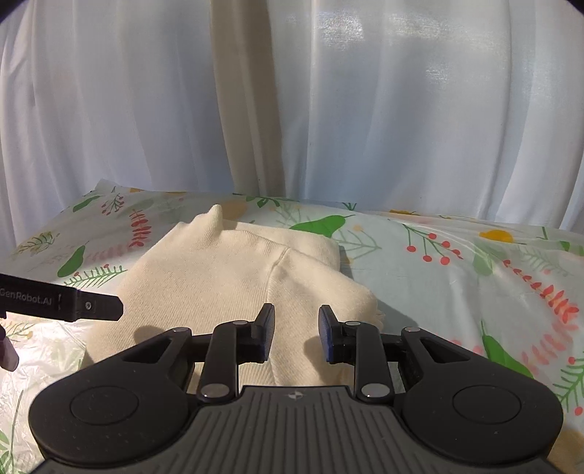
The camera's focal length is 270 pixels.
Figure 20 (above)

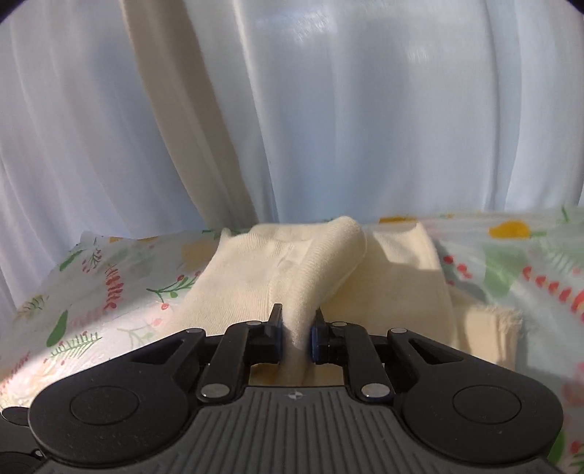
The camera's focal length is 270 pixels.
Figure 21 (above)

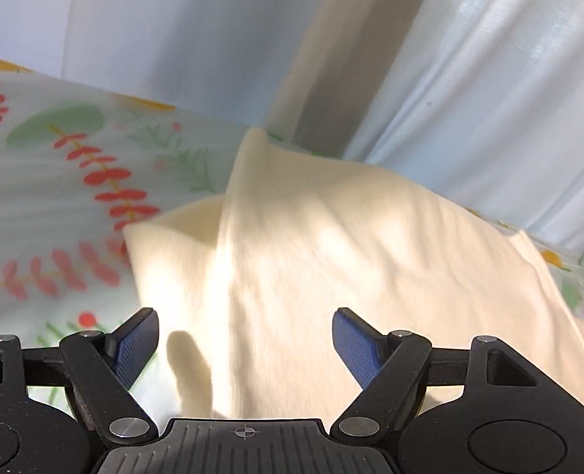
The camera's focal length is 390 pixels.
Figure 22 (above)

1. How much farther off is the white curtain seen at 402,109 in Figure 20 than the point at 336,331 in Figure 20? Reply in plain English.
Just about 246 mm.
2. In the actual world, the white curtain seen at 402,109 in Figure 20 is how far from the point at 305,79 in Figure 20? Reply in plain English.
Just about 151 mm.
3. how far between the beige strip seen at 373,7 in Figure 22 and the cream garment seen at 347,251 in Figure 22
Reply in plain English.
Somewhere around 229 mm.
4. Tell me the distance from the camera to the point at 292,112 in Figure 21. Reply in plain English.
Close to 309 mm.
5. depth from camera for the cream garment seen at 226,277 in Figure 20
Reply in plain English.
239 mm.
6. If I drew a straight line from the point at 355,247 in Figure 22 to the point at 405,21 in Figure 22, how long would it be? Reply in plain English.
Close to 226 mm.
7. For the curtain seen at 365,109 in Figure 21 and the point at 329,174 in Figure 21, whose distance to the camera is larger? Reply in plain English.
The point at 329,174 in Figure 21 is further.
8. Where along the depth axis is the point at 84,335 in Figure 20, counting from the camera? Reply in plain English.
Maybe 228 mm.
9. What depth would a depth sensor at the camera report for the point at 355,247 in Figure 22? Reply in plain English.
About 285 mm from the camera.
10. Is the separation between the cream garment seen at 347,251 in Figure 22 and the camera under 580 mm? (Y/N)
Y.
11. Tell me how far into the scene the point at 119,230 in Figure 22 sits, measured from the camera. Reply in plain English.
It's about 221 mm away.
